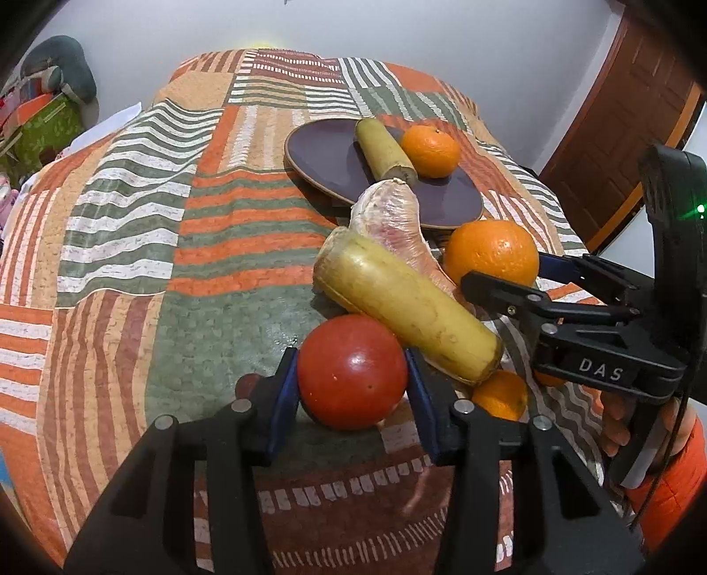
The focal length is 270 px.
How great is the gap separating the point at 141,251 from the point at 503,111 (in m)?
1.961

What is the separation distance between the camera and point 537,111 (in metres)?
1.296

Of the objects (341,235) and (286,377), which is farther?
(341,235)

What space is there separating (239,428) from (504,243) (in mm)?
159

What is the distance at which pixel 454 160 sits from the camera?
9.56 inches

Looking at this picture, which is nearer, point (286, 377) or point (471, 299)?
point (286, 377)

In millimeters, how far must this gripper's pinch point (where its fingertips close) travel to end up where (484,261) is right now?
91

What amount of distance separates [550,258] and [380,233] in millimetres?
128

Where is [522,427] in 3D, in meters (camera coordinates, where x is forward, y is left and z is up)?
(0.066, -0.053, -0.045)

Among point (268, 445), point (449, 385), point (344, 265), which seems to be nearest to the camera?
point (268, 445)

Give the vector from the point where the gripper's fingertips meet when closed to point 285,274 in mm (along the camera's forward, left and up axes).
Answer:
(27, 41, 41)

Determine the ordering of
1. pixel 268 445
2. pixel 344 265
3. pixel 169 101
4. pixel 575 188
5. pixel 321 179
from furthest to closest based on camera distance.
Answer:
1. pixel 575 188
2. pixel 169 101
3. pixel 321 179
4. pixel 344 265
5. pixel 268 445

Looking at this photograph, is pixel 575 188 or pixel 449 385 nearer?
pixel 449 385

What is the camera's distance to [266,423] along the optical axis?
2.81 inches

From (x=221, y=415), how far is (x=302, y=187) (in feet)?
0.577

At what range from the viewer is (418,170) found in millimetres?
252

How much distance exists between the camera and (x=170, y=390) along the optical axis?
0.098 meters

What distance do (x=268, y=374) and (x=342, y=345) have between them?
0.049 metres

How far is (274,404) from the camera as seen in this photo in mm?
79

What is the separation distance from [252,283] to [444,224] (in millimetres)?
146

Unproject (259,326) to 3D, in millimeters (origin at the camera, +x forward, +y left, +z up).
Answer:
(137, 50, -22)

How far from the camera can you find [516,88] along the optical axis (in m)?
1.143

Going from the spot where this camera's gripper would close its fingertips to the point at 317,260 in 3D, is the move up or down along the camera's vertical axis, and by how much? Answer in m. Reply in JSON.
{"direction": "up", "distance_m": 0.046}

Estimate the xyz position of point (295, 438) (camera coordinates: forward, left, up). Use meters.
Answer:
(0.106, 0.027, -0.069)

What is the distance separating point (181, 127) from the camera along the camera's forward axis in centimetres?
23.0

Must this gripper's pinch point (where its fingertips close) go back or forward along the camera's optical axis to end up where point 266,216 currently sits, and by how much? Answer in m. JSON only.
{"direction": "forward", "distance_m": 0.046}

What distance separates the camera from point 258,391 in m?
0.086
